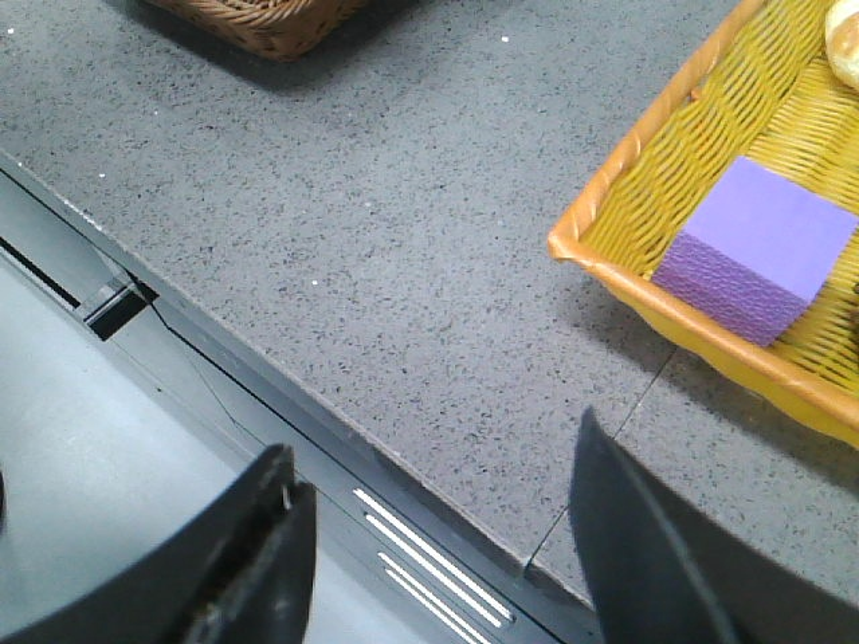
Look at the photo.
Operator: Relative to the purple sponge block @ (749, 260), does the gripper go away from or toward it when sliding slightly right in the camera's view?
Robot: toward
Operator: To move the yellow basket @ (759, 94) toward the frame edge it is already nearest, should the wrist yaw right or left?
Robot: left
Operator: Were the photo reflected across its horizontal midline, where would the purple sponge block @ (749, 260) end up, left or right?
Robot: right
